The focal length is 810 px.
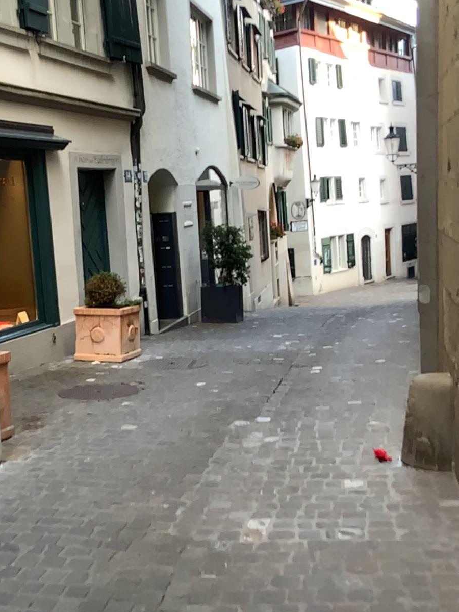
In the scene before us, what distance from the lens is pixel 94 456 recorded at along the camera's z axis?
15.2 feet

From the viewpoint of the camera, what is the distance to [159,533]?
3526 millimetres

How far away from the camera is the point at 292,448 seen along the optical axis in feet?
15.5

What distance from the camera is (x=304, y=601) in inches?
112

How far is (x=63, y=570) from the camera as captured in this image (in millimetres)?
3129

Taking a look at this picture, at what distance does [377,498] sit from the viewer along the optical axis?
12.6 ft

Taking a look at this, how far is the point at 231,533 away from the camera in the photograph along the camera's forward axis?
351 centimetres
